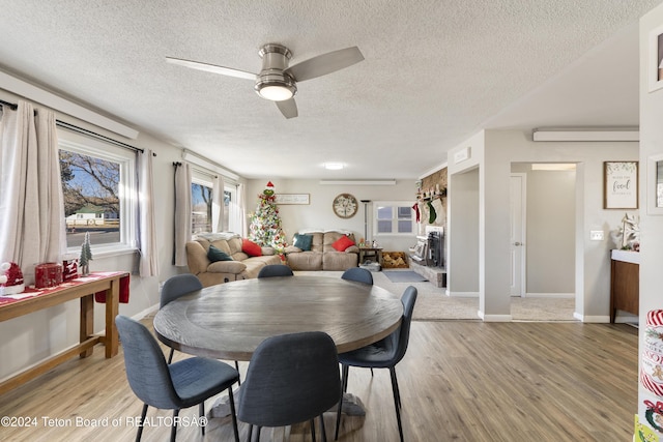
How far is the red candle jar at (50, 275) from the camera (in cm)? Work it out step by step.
Edges: (34, 275), (62, 275)
True size ≈ 21.6 cm
Size in the image = 62 − 34 = 28 px
Focal length ≈ 300 px
Distance from the camera = focal length × true size / size in the image = 300 × 21.6 / 28 = 231.4 cm
